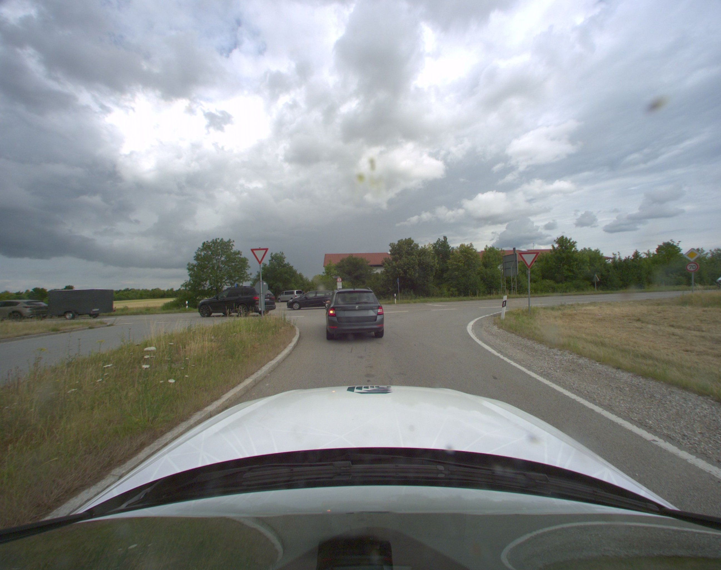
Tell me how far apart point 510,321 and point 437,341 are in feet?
14.1

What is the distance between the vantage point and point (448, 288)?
37842 mm

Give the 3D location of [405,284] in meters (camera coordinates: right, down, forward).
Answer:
(5.47, 0.13, 36.87)

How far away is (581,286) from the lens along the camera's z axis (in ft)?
123

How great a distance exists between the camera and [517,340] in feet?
23.2

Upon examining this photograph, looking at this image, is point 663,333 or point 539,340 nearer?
point 539,340

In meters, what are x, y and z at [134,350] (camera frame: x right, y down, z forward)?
(-5.24, 1.51, 6.12)

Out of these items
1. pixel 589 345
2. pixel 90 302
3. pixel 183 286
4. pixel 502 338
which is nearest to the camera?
pixel 589 345

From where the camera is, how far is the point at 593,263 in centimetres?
4144

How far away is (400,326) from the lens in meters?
9.89

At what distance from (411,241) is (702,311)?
27.4 meters

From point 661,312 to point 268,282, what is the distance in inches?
1862

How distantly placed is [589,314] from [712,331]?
3.88 meters

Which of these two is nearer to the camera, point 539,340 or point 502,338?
point 539,340

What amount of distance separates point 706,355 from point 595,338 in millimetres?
1834

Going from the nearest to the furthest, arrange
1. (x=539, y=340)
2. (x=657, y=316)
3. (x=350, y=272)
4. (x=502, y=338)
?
(x=539, y=340) < (x=502, y=338) < (x=657, y=316) < (x=350, y=272)

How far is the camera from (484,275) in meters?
37.1

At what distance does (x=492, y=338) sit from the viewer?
24.4 feet

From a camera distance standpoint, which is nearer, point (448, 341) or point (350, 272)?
point (448, 341)

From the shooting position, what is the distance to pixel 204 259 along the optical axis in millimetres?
33391

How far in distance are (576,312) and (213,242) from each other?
35.1 meters

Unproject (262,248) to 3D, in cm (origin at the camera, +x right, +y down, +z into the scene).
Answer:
(-467, -153, 1216)

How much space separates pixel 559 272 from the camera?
3990 cm
